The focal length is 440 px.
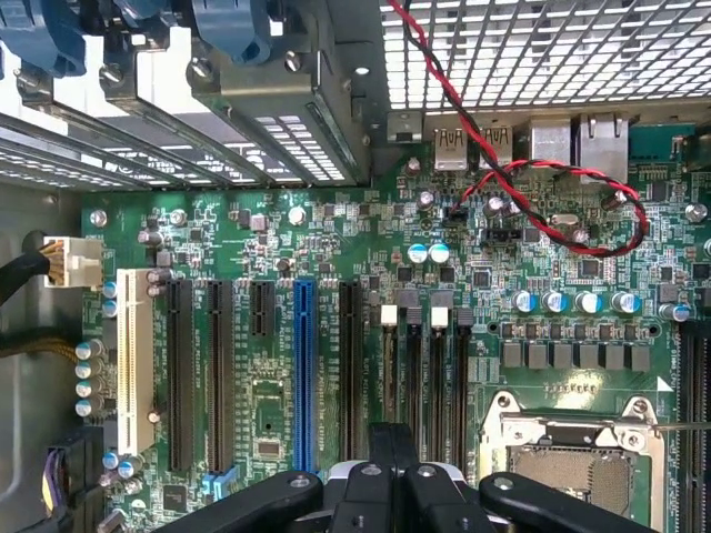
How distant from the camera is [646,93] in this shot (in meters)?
0.145

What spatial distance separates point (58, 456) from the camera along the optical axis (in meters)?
0.190

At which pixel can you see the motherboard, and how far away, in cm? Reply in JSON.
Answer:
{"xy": [266, 254], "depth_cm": 20.7}

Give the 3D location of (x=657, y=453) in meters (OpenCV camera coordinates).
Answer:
(0.129, 0.078, 0.184)

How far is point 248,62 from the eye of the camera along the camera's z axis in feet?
0.290

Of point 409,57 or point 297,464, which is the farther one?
point 297,464

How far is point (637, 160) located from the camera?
0.605 feet

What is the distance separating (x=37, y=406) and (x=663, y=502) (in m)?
0.282

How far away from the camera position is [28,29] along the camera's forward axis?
0.084 metres

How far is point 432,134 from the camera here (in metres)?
0.185

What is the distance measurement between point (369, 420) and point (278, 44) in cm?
16.2

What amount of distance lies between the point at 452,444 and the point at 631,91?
154 mm

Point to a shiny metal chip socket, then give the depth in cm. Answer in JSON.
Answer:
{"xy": [577, 444], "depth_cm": 18.9}

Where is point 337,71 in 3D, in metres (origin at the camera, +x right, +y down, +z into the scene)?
(-0.004, -0.051, 0.110)

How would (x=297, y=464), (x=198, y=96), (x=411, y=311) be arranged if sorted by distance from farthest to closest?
(x=297, y=464) > (x=411, y=311) > (x=198, y=96)

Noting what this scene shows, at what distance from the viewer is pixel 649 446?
0.606 ft

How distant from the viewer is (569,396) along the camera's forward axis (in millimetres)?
190

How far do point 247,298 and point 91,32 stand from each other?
5.17 inches

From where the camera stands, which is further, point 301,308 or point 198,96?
point 301,308
